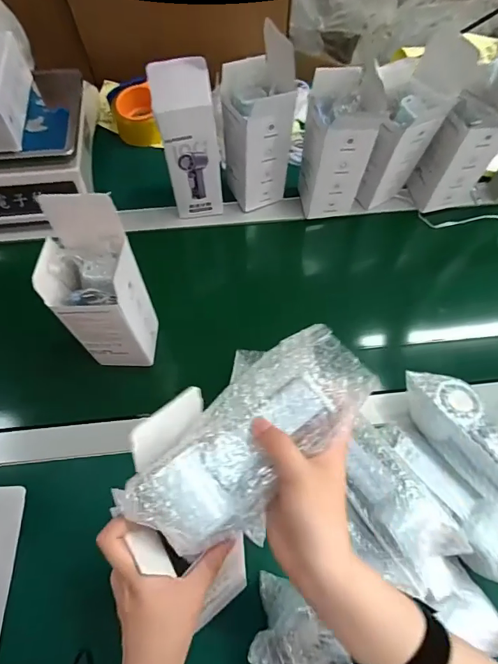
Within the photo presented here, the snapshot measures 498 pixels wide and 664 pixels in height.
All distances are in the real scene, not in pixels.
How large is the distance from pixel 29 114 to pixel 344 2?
3.835 ft

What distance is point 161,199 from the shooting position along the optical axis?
0.74 meters

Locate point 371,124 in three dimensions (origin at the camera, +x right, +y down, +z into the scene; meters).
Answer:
(0.156, -0.264, 0.553)

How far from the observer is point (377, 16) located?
1.48 meters

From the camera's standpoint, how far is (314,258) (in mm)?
822

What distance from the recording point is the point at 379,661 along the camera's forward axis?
268mm

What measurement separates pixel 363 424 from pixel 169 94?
439 millimetres

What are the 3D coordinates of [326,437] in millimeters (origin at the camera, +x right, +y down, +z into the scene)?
(56, 77, 312)

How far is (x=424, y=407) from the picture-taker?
51.0cm

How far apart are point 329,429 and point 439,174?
49.9 cm

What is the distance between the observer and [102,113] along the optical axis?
79.2 centimetres

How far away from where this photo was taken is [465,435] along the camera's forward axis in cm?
47.2

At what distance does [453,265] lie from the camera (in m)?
0.93

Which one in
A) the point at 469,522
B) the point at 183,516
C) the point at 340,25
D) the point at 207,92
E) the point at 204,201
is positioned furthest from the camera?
the point at 340,25

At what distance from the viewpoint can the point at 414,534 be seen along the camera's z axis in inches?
16.02

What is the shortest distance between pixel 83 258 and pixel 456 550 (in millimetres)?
495

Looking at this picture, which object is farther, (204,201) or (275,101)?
(204,201)

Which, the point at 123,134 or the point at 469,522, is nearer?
the point at 469,522

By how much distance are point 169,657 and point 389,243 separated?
711 mm

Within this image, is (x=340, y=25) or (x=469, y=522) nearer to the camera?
(x=469, y=522)

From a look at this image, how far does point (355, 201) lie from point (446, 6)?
108.0cm

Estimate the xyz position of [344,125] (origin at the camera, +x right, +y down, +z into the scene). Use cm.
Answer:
(12.2, -26.5, 55.5)

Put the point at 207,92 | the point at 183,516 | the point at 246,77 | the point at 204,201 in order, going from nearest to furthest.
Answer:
the point at 183,516, the point at 207,92, the point at 246,77, the point at 204,201
